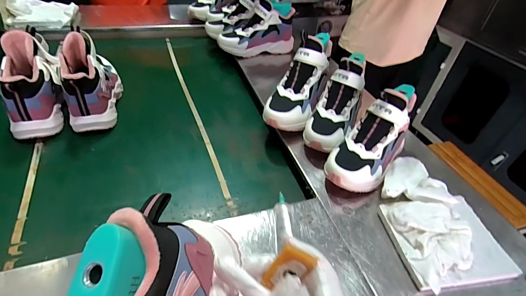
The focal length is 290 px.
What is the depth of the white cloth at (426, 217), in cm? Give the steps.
Edges: (397, 158), (465, 270)
Real size parallel to the image plane ≈ 20.9 cm
Size in pixels = √((465 − 397)² + (270 − 158)²) = 131 px
Depth = focal length × real size ÷ size in pixels = 290 × 20.9 ÷ 131 = 46.3 cm
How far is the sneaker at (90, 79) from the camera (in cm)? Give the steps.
Edges: (77, 26), (98, 130)
Real size parallel to the image plane ≈ 22.9 cm
Size in pixels = √((98 − 77)² + (130 − 26)²) = 106 px
Depth = focal length × real size ÷ size in pixels = 290 × 22.9 ÷ 106 = 62.7 cm
